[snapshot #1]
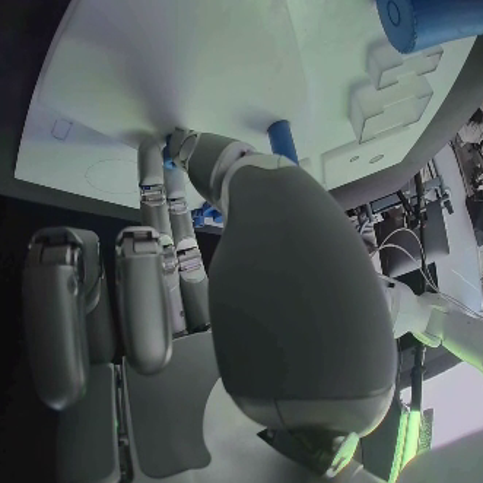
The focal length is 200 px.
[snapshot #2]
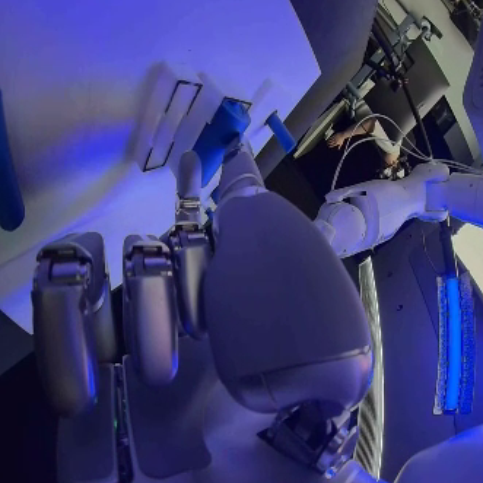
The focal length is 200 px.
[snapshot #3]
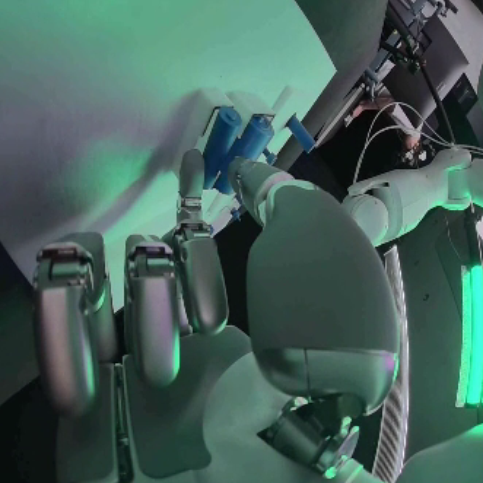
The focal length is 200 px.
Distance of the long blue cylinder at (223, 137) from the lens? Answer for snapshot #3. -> 110 millimetres.
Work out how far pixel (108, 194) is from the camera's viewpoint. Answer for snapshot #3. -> 95 millimetres.
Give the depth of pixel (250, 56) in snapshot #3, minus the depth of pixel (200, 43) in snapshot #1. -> 29 millimetres.
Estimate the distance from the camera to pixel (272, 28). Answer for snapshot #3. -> 91 millimetres.
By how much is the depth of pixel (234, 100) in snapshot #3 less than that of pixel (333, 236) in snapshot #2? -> 222 millimetres.
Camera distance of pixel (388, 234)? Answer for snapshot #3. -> 338 millimetres.
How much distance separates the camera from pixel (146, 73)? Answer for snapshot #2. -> 71 millimetres.
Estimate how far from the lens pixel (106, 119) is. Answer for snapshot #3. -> 62 millimetres.
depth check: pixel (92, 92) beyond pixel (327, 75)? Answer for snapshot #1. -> No.
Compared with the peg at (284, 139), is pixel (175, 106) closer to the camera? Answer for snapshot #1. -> Yes.
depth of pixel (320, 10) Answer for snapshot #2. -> 124 millimetres.
